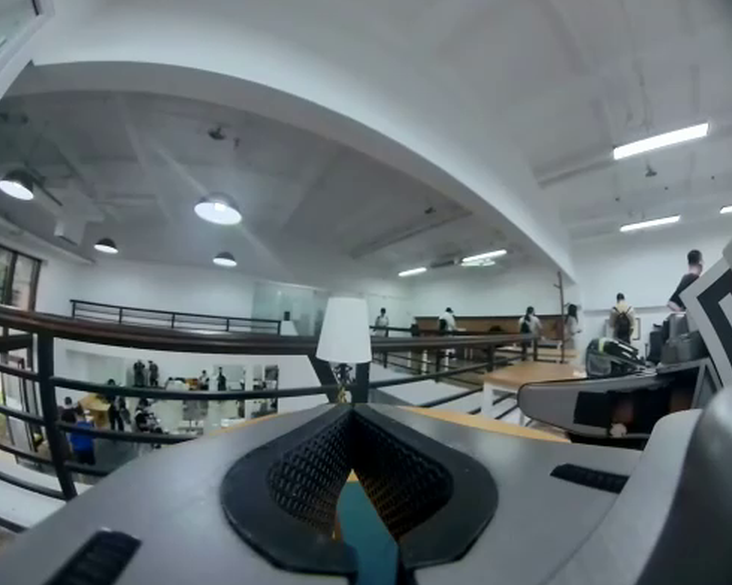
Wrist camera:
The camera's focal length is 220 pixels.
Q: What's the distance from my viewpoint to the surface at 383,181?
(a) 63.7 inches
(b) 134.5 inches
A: (b)
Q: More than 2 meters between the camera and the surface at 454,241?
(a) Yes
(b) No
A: (a)
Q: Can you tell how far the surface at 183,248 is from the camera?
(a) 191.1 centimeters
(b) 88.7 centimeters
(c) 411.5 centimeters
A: (c)
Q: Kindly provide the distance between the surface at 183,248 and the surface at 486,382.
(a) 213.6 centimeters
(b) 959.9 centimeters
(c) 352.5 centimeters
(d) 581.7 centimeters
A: (d)
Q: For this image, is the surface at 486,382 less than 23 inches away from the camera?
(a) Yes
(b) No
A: (b)
